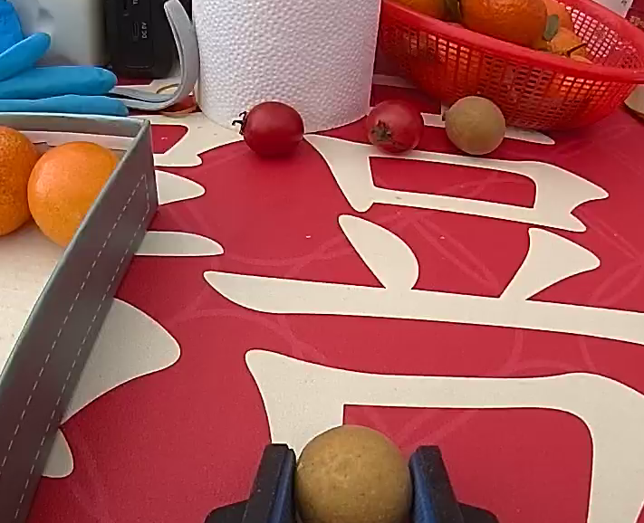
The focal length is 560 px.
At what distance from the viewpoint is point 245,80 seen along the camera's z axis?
21.3 cm

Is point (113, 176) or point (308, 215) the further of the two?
point (308, 215)

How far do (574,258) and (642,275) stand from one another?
1.18 inches

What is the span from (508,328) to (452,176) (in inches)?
3.05

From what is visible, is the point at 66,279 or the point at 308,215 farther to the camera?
the point at 308,215

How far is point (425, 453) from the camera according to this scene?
11.1 centimetres

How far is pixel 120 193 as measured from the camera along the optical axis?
15.0cm

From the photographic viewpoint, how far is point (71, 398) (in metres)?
0.134

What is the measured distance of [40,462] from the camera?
0.381ft

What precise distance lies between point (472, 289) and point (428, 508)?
0.310 feet

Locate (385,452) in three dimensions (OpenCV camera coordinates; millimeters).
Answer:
(13, 38, 106)

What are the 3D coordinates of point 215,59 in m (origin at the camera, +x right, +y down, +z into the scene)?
(-0.044, -0.083, 0.213)

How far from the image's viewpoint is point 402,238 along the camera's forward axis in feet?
0.615

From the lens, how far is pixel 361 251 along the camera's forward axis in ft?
0.594

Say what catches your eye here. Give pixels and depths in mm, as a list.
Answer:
- longan [351,497]: 100 mm
- tray [37,341]: 111 mm

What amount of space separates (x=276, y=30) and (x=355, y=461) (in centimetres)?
15.9

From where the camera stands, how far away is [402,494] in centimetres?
10.3

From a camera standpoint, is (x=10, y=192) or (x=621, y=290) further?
(x=621, y=290)
